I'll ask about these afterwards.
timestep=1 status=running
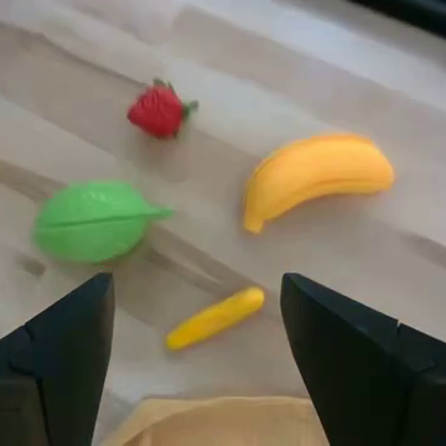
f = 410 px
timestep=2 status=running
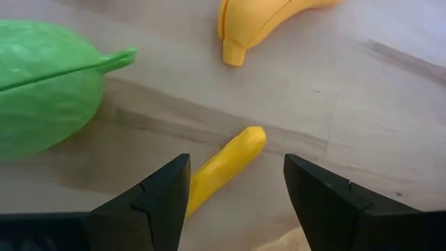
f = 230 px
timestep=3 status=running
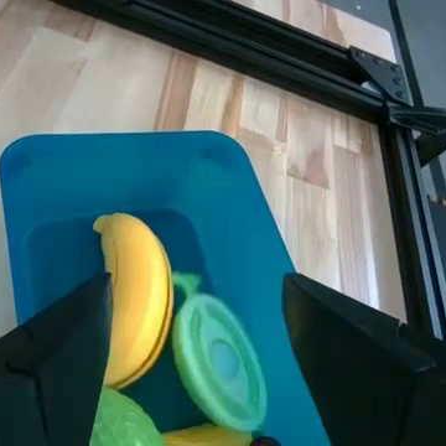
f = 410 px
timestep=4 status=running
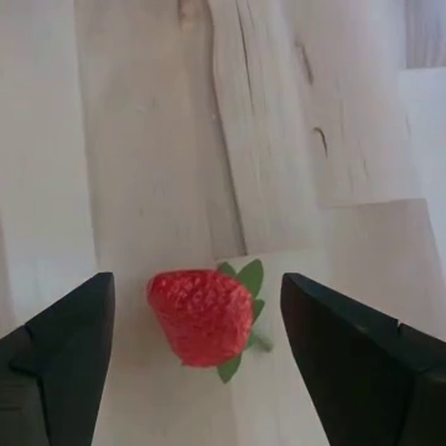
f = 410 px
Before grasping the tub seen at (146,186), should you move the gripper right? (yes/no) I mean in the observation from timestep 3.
No
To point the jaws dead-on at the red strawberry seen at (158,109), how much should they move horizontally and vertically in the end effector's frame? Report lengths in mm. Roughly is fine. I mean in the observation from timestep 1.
19 millimetres left and 32 millimetres up.
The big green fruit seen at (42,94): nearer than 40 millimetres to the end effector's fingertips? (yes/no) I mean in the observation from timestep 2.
No
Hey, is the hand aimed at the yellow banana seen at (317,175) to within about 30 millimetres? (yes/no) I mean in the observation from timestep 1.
No
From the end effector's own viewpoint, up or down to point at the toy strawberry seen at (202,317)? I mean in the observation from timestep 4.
Down.
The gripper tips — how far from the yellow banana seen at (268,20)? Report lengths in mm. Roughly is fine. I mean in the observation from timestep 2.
I estimate 76 millimetres.
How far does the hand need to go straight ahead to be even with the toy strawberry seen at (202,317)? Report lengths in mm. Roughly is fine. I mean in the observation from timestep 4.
10 millimetres from the fingertips.
